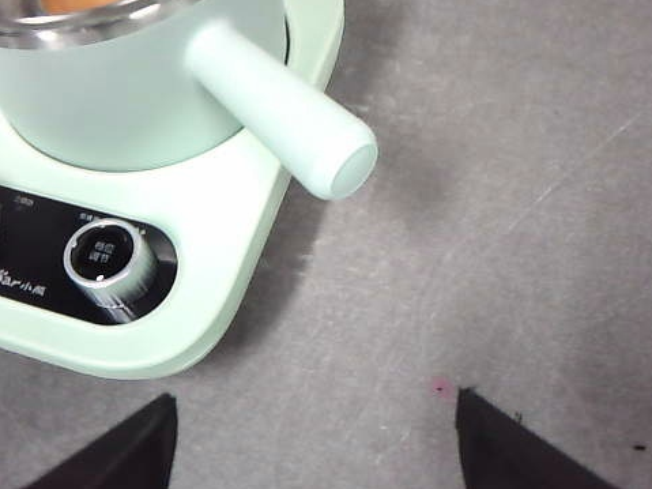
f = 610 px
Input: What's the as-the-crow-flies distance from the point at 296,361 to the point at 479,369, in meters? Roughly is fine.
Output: 0.09
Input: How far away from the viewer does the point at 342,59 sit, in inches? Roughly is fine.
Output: 16
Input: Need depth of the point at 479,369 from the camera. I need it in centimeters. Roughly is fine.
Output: 30
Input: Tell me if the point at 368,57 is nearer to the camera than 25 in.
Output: Yes
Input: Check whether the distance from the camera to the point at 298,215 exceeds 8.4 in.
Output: Yes
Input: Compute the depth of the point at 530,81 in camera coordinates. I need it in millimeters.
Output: 387
